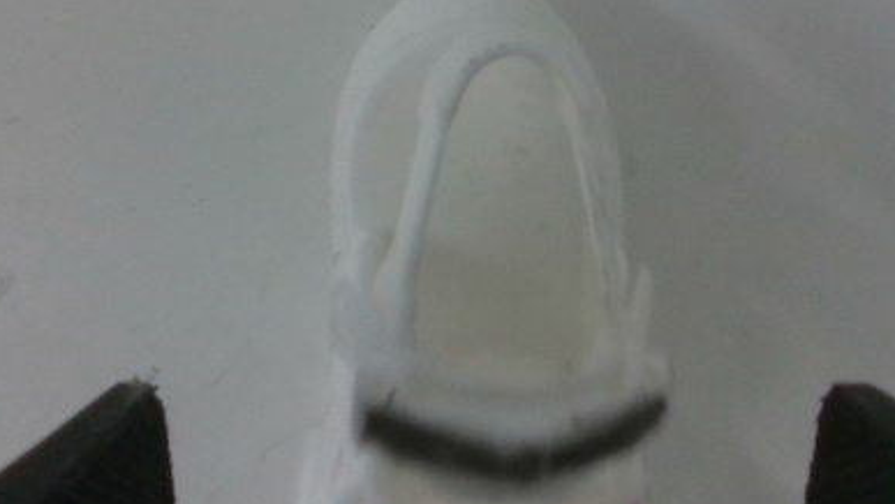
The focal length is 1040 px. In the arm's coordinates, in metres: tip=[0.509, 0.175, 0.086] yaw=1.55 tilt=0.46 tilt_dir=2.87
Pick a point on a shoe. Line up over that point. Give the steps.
Shoe: at (489, 350)
Where the gripper would land: (429, 421)
Error right in the picture ≈ 0.011 m
Error up in the picture ≈ 0.011 m
Picture right, in the arm's axes = (cos(yaw), sin(yaw)) = (cos(1.55), sin(1.55)) = (0.021, 1.000)
Picture up, in the arm's axes = (-sin(yaw), cos(yaw)) = (-1.000, 0.021)
Move = error right × picture right + error up × picture up = 0.011 × (0.021, 1.000) + 0.011 × (-1.000, 0.021) = (-0.011, 0.011) m
Goal = tip + move = (0.509, 0.175) + (-0.011, 0.011) = (0.498, 0.186) m
Length of the move = √((-0.011)² + 0.011²) = 0.016 m
Already lined up (within 0.02 m)? 0.016 < 0.02, so yes
